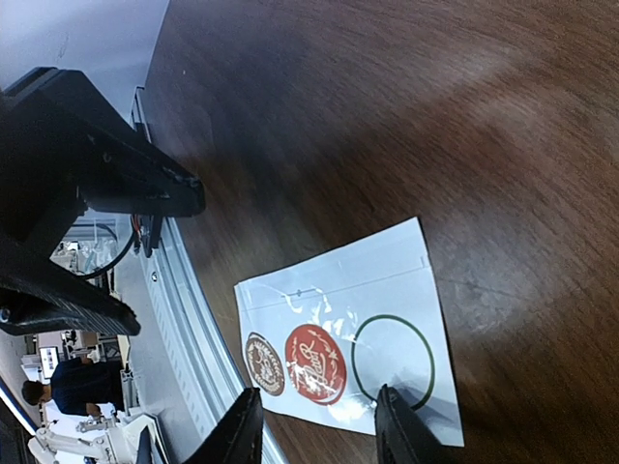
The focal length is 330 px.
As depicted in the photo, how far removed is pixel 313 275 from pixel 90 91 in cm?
11.0

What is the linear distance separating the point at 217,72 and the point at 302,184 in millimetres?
121

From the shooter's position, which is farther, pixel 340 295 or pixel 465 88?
pixel 340 295

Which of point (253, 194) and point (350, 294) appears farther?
point (253, 194)

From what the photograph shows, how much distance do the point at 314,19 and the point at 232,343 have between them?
169 mm

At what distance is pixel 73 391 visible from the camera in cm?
176.9

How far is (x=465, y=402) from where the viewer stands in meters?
0.073

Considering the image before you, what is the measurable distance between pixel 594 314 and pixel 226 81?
0.199 meters

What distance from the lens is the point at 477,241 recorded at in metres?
0.072

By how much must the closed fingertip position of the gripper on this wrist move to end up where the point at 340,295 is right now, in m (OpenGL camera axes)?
(0.007, 0.033, -0.015)

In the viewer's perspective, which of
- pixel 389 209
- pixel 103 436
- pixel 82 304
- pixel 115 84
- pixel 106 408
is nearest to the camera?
pixel 82 304

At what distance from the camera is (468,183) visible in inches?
2.90

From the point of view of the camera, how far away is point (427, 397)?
0.081 meters

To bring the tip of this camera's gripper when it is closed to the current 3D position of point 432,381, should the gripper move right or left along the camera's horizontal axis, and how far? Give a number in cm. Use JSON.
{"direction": "right", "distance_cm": 3.1}

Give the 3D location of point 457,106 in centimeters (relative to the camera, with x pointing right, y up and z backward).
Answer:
(3.7, 3.2, -7.4)

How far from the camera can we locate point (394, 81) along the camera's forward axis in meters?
0.089

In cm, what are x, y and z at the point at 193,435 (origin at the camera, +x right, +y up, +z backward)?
(-11.3, -19.2, -25.1)

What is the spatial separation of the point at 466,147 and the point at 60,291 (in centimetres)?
10.9

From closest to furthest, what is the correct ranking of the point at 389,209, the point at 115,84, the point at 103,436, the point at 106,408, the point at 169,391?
the point at 389,209
the point at 169,391
the point at 115,84
the point at 103,436
the point at 106,408

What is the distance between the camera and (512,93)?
6.3cm

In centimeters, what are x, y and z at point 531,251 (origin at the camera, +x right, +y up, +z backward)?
(4.8, -0.5, -6.2)

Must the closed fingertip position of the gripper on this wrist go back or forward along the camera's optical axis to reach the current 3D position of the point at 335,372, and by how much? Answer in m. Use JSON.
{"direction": "forward", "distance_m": 0.017}

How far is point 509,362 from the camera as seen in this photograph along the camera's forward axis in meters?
0.065

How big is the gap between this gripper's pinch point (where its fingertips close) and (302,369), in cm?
3.2

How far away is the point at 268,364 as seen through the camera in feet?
0.468

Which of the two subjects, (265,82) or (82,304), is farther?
(265,82)

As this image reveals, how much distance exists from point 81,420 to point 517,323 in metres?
2.952
